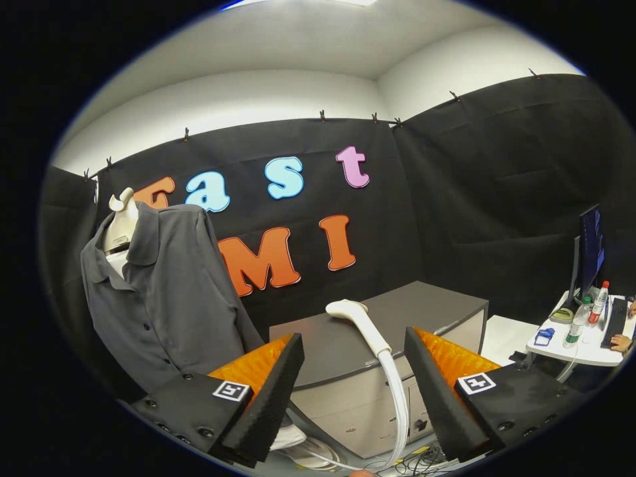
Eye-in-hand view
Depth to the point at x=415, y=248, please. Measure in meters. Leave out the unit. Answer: 1.368
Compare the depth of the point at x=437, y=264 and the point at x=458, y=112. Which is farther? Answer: point at x=437, y=264
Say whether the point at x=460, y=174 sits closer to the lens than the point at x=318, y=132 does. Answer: yes
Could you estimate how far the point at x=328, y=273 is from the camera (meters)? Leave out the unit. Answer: 1.165
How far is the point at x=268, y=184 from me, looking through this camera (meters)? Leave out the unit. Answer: 1.064
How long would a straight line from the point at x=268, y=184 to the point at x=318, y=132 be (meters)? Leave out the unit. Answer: 0.510
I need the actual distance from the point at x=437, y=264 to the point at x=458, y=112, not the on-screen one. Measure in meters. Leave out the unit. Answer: 1.188
